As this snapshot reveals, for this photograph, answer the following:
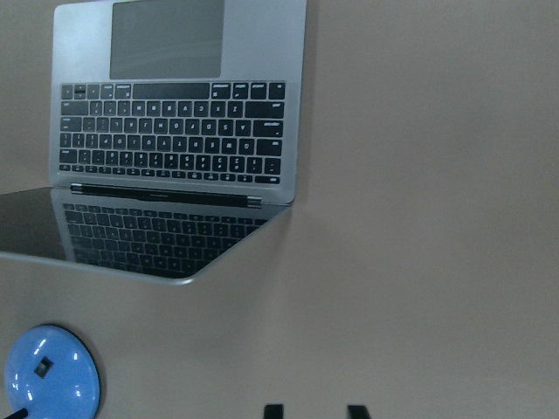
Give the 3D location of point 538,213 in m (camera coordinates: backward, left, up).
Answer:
(-0.343, -0.219, -0.004)

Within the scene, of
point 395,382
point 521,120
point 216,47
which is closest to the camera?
point 521,120

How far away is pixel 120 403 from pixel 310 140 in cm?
37.8

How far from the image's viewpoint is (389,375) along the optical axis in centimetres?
38.4

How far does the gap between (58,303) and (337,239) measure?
0.356 m

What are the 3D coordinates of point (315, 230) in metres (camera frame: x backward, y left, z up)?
(-0.399, -0.035, -0.022)

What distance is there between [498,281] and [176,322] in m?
0.327

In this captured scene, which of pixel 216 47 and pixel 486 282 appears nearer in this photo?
pixel 486 282

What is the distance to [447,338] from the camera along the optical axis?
367mm

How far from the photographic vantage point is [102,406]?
1.588 ft

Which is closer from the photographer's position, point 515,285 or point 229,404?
point 515,285

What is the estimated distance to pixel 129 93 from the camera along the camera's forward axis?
446 millimetres

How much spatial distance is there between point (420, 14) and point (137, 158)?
31.9cm

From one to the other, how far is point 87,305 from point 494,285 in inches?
17.40

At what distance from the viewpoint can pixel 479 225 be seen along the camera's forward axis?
0.356 m

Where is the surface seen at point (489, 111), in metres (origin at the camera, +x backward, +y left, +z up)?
(-0.350, -0.181, 0.084)

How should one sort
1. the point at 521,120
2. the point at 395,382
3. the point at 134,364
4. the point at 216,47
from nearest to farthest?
the point at 521,120 < the point at 395,382 < the point at 216,47 < the point at 134,364

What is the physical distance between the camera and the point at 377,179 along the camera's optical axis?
38.0cm

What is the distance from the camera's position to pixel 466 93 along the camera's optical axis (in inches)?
13.97

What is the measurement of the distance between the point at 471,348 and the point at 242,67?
0.343 m

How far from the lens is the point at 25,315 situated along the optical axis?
51.4 centimetres

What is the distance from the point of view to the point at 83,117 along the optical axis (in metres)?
0.467

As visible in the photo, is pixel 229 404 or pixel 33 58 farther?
pixel 33 58
